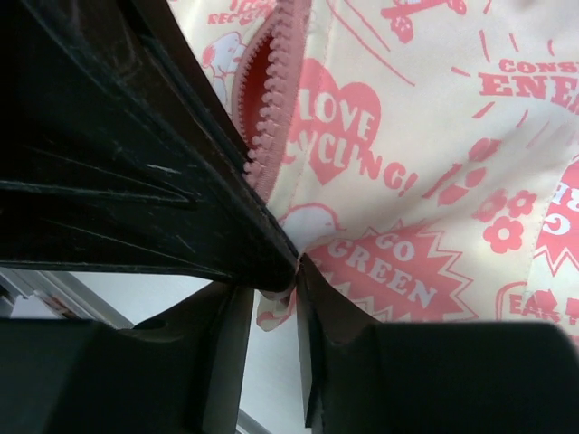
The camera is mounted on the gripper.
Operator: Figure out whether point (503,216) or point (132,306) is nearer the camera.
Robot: The nearer one is point (503,216).
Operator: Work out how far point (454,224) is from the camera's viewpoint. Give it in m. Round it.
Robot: Around 0.15 m.
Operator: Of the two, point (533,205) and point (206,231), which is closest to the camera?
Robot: Point (206,231) is closer to the camera.
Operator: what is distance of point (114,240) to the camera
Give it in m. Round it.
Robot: Somewhere near 0.09 m.
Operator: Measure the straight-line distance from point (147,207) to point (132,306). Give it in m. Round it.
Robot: Estimated: 0.22 m.
